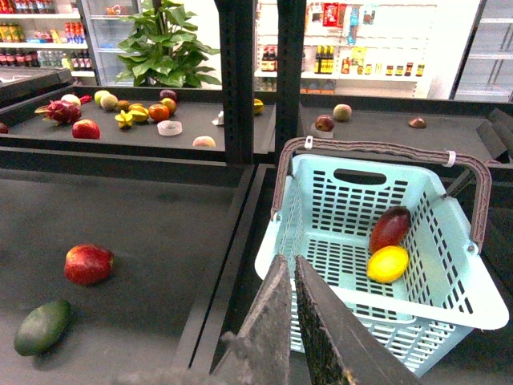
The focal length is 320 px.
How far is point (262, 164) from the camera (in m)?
0.93
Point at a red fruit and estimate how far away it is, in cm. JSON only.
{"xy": [88, 264], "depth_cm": 59.8}
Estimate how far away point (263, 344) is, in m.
0.06
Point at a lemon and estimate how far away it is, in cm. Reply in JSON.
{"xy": [389, 264], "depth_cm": 59.5}
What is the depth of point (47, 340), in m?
0.49
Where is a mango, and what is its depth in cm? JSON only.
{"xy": [390, 228], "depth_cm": 64.0}
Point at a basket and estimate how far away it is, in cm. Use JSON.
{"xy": [321, 184], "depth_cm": 69.4}
